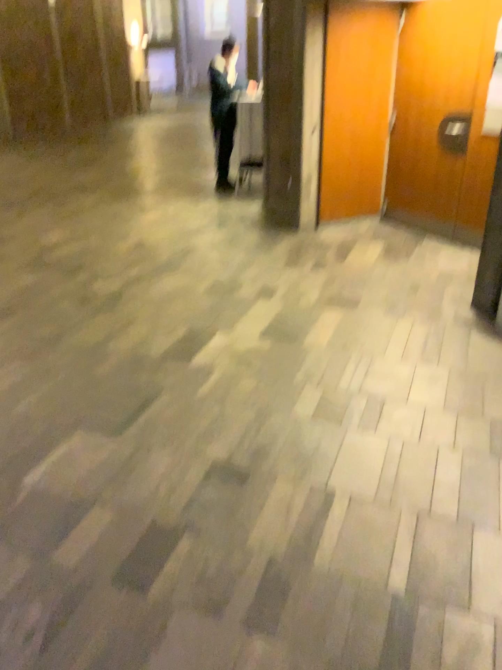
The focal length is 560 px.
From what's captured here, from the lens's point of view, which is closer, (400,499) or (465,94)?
(400,499)

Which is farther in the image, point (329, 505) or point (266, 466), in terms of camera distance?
point (266, 466)

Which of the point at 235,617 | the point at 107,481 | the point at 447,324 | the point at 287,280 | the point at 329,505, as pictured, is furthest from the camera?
the point at 287,280

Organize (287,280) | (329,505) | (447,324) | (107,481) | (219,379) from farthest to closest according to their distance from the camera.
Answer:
(287,280) > (447,324) > (219,379) > (107,481) > (329,505)

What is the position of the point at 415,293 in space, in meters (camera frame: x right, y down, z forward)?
(1.38, -0.29, 4.61)

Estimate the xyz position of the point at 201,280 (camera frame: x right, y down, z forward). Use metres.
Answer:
(-0.43, -0.42, 4.94)

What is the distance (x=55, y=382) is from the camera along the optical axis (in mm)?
3318

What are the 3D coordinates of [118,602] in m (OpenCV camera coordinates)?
(-0.45, 0.94, 1.90)

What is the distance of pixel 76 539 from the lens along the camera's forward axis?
2162mm

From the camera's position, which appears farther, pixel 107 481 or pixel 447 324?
pixel 447 324

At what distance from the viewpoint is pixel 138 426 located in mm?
2879

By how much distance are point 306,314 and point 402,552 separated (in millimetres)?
2317

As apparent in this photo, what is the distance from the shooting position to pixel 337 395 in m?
3.13

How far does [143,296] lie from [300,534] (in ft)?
9.54

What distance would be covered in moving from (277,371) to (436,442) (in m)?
1.05

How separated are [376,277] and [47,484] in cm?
339

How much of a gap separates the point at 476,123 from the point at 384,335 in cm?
229

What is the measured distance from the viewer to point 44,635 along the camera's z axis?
178 centimetres

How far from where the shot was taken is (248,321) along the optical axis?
4.07 metres

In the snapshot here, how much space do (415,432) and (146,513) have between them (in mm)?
1372

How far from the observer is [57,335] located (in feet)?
12.9

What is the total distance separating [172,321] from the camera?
4.11m

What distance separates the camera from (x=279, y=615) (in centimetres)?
185
